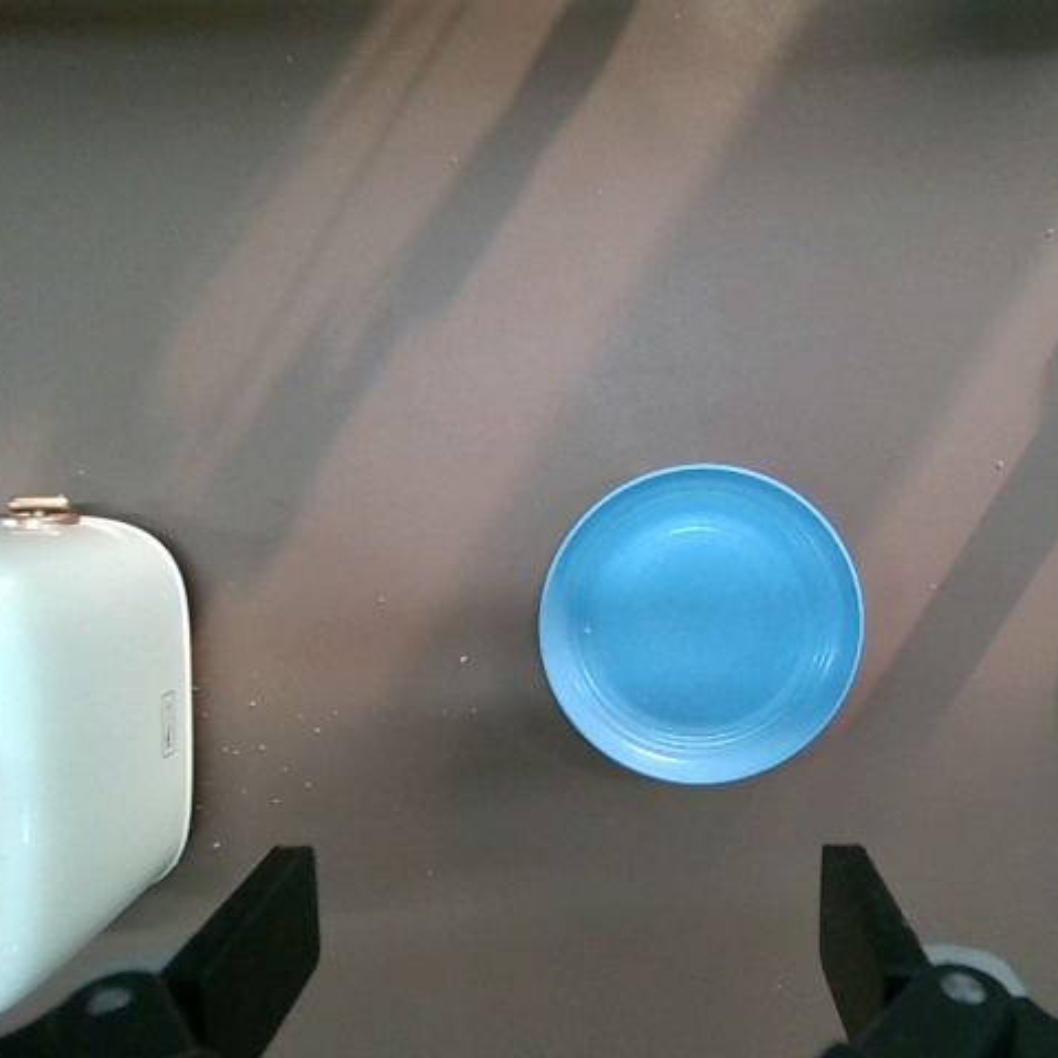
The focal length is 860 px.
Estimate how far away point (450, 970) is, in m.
0.561
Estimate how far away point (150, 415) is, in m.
0.518
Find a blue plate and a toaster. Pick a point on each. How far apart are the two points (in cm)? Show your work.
Blue plate: pixel (699, 600), depth ≈ 54.1 cm
Toaster: pixel (49, 607), depth ≈ 39.1 cm
Offset across the image ≈ 31.3 cm
Depth offset = 54.1 − 39.1 = 15.0 cm
Total distance = √(offset across the image² + depth offset²) = √(31.3² + 15.0²) = 34.7 cm
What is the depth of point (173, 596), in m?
0.499
